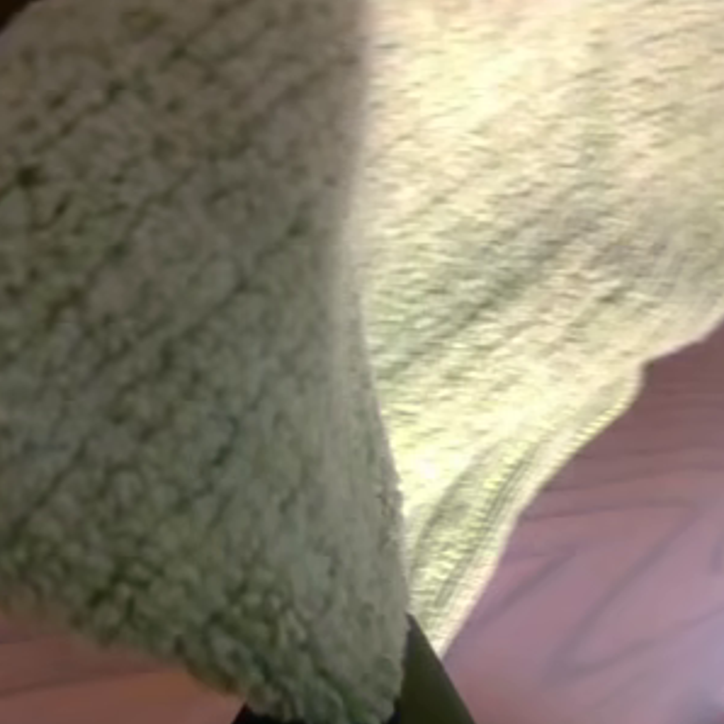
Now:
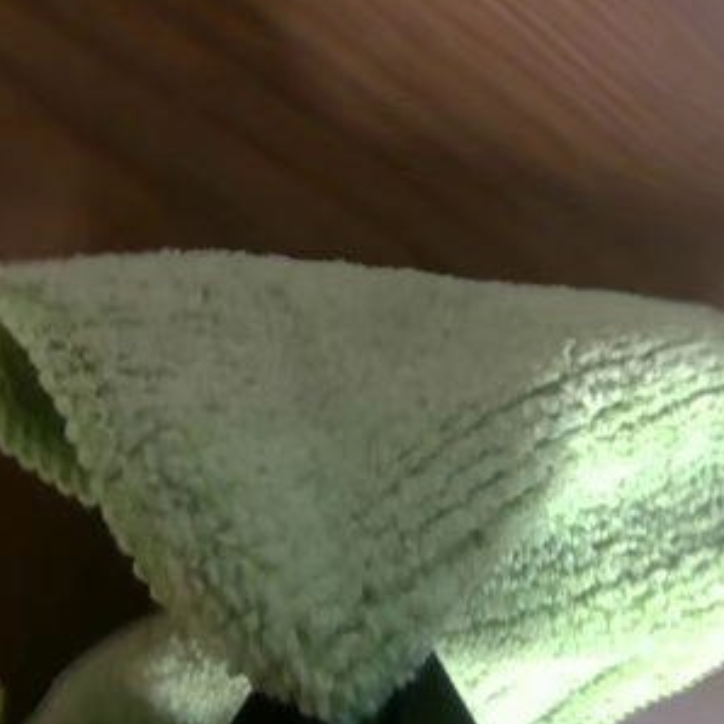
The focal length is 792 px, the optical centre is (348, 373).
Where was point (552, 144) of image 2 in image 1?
out of view
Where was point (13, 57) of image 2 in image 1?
out of view
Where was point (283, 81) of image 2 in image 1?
out of view
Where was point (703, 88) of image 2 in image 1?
out of view
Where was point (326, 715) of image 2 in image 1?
on the gripper
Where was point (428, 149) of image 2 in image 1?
out of view
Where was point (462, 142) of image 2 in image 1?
out of view
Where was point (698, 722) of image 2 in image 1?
out of view
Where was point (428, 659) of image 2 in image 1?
on the gripper
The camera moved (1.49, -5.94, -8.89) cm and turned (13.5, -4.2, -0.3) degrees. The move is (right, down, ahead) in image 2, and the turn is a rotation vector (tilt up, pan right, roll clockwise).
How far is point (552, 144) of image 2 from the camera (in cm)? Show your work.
Same point in image 1: out of view, so can't triangulate
Depth by eye ≈ 25.7 cm
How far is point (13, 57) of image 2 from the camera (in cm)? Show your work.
Same point in image 1: out of view, so can't triangulate
Depth by eye ≈ 14.9 cm
